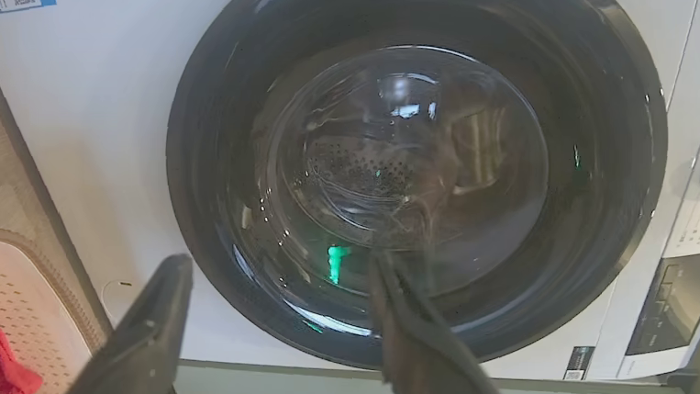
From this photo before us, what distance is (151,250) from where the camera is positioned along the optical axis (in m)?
0.589

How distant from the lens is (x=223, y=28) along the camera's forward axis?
0.410m

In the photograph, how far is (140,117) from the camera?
487 mm

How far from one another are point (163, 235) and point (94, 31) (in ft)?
0.852

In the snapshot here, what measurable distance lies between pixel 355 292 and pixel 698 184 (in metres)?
0.357

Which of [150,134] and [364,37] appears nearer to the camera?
[364,37]

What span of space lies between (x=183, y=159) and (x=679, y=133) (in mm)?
471

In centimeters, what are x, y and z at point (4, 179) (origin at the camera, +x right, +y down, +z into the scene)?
(-41.0, -2.2, 48.5)

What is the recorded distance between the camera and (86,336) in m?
0.457

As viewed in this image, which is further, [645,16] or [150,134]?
[150,134]

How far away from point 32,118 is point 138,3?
8.89 inches

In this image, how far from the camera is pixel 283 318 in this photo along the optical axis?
55.7 cm

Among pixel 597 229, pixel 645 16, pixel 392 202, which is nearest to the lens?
pixel 645 16

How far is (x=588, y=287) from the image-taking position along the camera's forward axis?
481 mm

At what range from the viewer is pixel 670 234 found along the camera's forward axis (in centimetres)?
47.8

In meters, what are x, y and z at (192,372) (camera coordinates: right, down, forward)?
(-0.270, 0.302, 0.738)

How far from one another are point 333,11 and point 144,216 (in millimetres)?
357

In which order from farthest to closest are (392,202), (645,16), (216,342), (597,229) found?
(216,342) > (392,202) > (597,229) > (645,16)

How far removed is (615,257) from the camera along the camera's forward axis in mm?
459

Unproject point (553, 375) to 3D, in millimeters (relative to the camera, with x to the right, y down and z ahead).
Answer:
(261, 231, 609)

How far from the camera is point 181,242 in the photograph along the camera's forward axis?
568mm

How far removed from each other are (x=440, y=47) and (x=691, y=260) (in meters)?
0.341

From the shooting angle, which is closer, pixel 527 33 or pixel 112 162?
pixel 527 33
